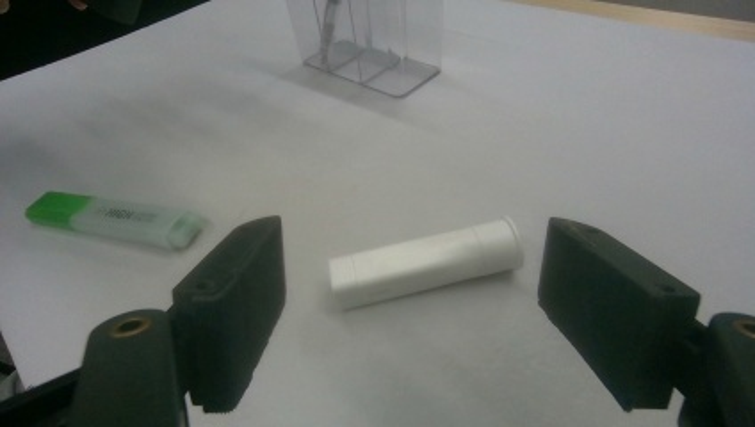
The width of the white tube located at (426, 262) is twenty-four millimetres.
